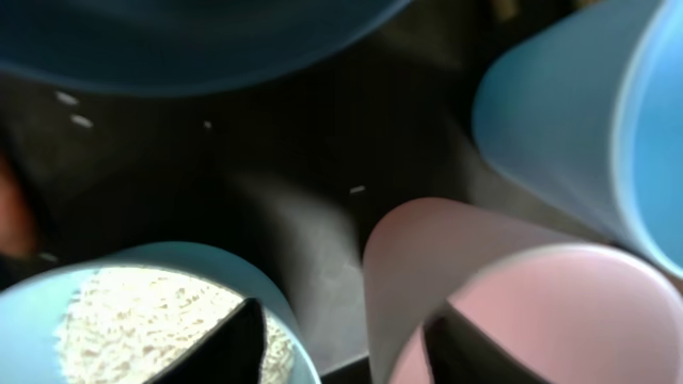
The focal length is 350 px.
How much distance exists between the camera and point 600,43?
76 millimetres

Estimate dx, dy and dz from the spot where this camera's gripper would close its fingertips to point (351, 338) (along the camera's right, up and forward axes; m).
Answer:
(0.005, -0.036, 0.070)

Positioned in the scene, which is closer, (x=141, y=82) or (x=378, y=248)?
(x=141, y=82)

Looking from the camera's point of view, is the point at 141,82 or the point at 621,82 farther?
the point at 141,82

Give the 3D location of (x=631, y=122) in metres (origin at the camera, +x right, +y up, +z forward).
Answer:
(0.057, 0.014, 0.068)

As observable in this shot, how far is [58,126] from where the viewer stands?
131 millimetres

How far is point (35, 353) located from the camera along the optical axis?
0.392ft

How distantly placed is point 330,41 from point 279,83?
1.91 inches

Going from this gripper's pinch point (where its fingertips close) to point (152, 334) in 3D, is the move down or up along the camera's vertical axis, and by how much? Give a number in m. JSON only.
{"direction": "down", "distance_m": 0.022}

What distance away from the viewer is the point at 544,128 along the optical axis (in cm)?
9.3

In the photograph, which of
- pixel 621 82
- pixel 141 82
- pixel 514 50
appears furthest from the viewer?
pixel 514 50

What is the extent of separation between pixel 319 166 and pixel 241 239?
1.80 inches

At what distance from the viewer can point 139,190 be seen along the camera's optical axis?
0.458 feet

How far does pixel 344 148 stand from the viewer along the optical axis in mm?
145

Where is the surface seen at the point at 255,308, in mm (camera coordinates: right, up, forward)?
(-22, -29, 86)

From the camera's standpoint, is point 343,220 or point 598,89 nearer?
point 598,89

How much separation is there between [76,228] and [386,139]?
0.133 metres

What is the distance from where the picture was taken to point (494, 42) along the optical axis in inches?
5.58

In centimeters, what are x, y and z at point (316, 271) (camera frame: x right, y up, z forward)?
(-1.2, -3.5, 15.6)

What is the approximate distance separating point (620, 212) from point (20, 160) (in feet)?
0.632

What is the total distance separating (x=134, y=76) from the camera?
0.309 ft

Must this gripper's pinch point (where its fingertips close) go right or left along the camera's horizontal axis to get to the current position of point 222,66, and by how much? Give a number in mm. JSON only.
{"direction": "left", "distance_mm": 35}

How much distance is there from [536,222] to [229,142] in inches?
5.60

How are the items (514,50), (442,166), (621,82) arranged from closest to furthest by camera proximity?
(621,82), (514,50), (442,166)

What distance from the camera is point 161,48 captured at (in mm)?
114

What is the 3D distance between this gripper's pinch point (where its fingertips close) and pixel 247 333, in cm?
2.7
